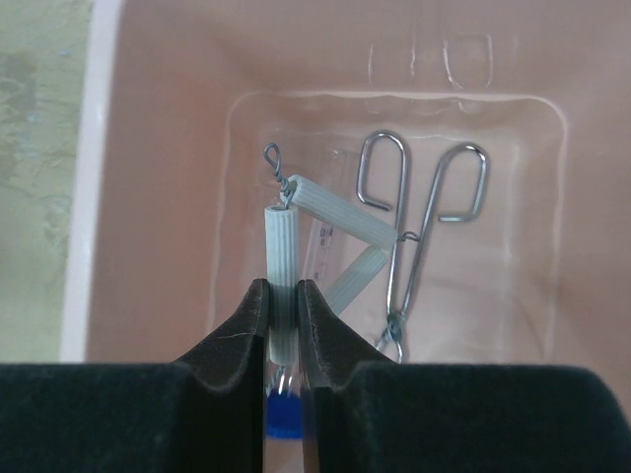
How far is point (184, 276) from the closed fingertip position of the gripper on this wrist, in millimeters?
74

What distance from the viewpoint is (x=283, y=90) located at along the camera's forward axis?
0.773ft

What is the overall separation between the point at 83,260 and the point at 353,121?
18.1cm

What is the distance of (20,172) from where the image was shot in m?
0.31

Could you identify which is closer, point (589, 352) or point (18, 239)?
point (589, 352)

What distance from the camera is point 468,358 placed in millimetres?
262

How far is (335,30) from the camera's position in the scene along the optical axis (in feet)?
0.60

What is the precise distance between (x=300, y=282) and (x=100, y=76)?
0.328 feet

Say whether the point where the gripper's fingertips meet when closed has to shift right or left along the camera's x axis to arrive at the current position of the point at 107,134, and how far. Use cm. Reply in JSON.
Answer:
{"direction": "left", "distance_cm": 6.2}

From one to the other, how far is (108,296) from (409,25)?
15.9 cm

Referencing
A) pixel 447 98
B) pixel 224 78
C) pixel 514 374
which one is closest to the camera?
pixel 514 374

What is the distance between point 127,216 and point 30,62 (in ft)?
0.81

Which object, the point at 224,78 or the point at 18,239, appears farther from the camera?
the point at 18,239

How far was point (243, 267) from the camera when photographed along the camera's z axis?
0.916ft

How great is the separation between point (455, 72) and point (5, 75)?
0.33 m

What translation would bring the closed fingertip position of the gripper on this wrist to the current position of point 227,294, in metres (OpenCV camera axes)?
(-0.042, 0.017, 0.105)

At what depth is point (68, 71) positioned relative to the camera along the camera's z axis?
307 millimetres

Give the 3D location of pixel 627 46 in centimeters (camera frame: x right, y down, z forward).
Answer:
(11.6, -7.1, 16.7)

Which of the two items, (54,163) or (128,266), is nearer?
(128,266)

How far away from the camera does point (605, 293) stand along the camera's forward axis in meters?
0.19

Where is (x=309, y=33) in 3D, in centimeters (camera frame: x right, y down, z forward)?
(-0.3, -8.7, 18.5)

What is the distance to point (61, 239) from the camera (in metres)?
0.30

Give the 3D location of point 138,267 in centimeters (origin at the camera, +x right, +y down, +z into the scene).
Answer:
(-7.0, 1.2, 16.5)

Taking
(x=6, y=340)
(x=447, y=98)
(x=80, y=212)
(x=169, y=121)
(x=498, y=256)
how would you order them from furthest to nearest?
(x=6, y=340) > (x=498, y=256) > (x=447, y=98) > (x=169, y=121) > (x=80, y=212)

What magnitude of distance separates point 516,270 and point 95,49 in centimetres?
24.1

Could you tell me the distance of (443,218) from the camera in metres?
0.27

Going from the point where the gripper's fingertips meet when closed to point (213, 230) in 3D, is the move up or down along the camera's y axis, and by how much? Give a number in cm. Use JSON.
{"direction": "up", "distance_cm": 2.1}
